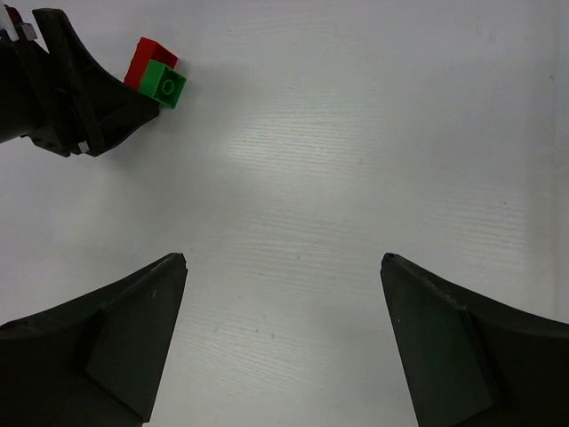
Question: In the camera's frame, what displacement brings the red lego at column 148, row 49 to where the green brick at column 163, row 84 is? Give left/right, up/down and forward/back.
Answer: 14 millimetres to the right, 32 millimetres down and 2 millimetres back

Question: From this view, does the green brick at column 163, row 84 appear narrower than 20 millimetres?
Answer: Nope

